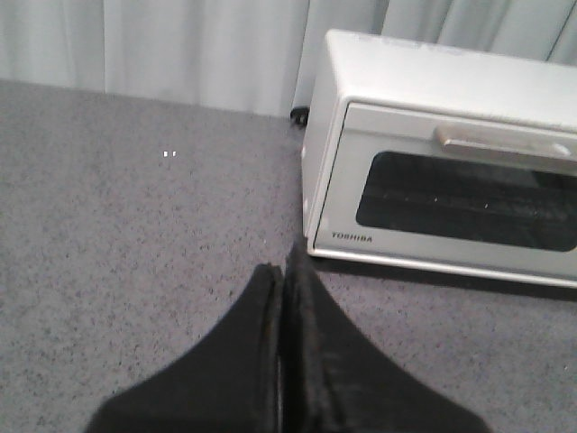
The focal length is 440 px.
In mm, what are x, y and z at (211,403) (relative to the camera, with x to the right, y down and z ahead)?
(-10, 27, 58)

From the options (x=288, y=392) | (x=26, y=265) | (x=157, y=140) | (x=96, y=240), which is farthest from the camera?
(x=157, y=140)

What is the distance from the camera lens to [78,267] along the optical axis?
42.4 cm

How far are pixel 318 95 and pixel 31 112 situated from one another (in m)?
0.445

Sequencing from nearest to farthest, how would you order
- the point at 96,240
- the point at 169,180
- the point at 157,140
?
the point at 96,240, the point at 169,180, the point at 157,140

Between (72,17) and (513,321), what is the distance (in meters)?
0.715

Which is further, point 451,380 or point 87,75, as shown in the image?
point 87,75

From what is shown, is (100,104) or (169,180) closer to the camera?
(169,180)

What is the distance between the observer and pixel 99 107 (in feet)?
2.310

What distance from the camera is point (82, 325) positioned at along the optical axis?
0.372 meters

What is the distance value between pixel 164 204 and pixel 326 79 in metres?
0.238

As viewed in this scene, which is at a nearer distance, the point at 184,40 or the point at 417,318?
the point at 417,318

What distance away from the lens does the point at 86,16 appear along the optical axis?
2.207 ft

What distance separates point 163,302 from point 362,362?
36.0 centimetres

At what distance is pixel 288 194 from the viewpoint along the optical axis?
57.9 cm

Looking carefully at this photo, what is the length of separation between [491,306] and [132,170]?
44.9 centimetres

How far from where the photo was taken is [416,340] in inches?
16.12

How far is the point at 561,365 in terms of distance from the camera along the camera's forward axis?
0.407 meters

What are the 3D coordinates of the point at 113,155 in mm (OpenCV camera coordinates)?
(-235, -55, 594)

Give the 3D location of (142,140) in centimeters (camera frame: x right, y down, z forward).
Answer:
(-21.1, -8.1, 63.9)

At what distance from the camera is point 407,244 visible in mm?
436

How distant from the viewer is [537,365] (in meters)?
0.403

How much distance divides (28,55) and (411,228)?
2.145 ft
